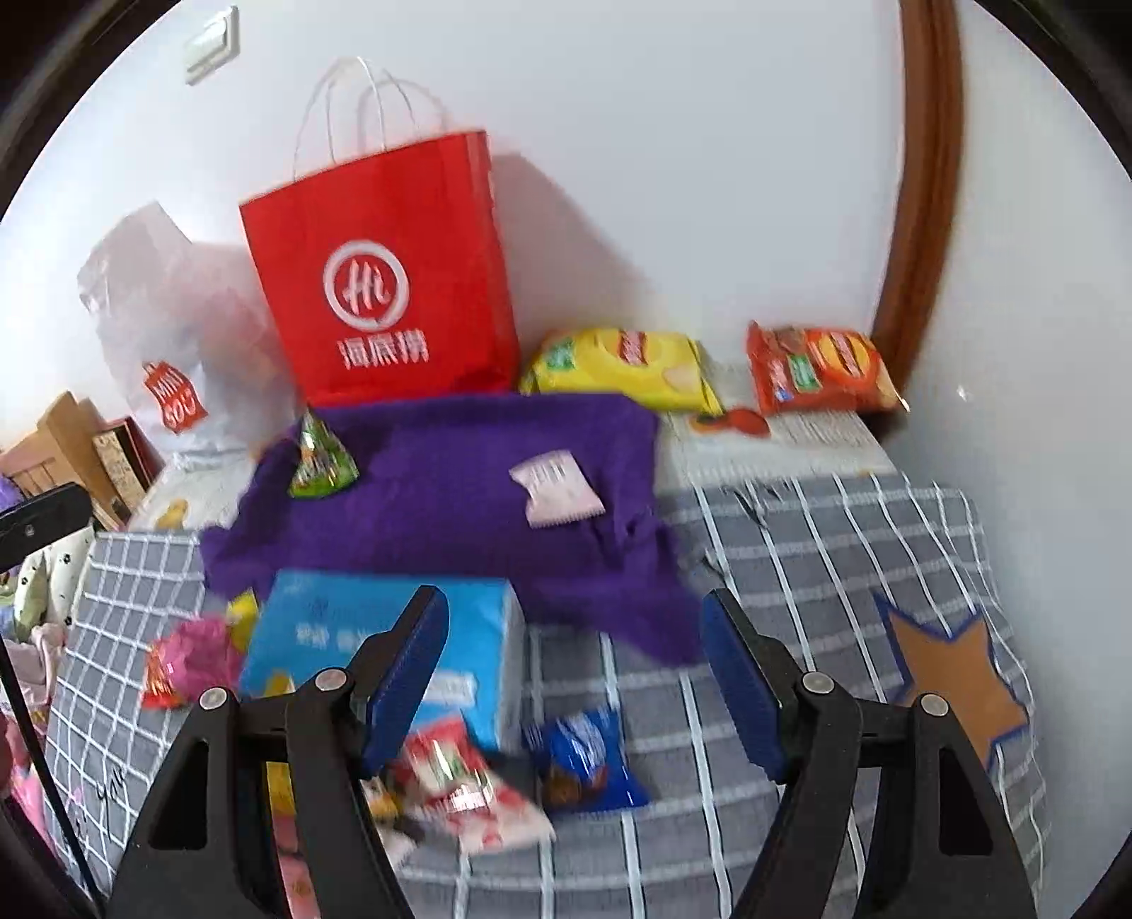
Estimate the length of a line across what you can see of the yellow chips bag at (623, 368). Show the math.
Real span ~ 16.5 cm
Endpoints: (535, 361), (703, 375)
Span in the image = sqrt((703 - 535)**2 + (375 - 361)**2) = 169 px
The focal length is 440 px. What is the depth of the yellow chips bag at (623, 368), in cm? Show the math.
Distance = focal length * real span / span in the image = 440 * 16.5 / 169 = 43.0 cm
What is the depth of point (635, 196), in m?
0.367
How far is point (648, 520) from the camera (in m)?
0.264
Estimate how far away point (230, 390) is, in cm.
34.4
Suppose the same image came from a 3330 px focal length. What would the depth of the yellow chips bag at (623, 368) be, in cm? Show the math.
Distance = focal length * real span / span in the image = 3330 * 16.5 / 169 = 325.1 cm
